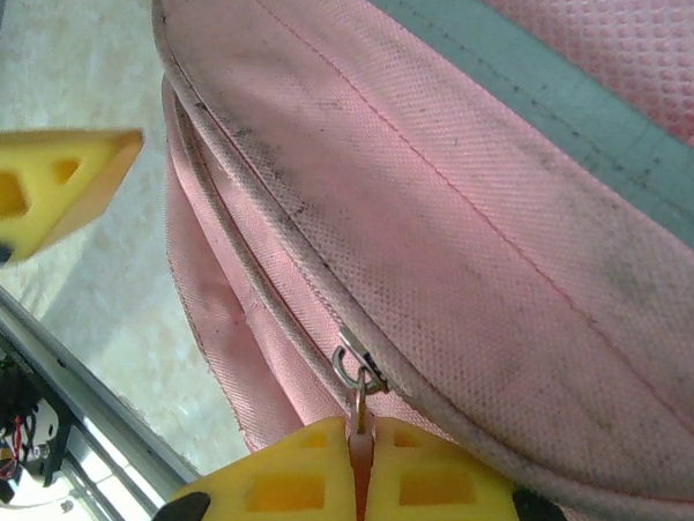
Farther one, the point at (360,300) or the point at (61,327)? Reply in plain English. That would be the point at (61,327).
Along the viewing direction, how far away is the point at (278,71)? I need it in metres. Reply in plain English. The depth is 0.119 m.
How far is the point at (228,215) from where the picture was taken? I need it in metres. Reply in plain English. 0.137 m or so.
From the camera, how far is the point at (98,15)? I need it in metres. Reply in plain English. Close to 0.396 m.
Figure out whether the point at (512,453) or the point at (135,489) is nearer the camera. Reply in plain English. That's the point at (512,453).
